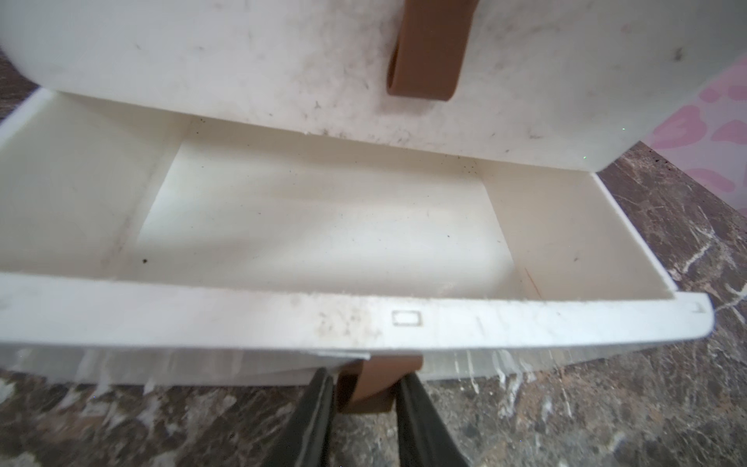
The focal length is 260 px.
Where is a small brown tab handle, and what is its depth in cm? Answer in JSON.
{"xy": [437, 21], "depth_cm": 6.8}
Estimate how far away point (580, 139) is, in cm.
11.4
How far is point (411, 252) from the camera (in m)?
0.170
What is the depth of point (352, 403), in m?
0.085
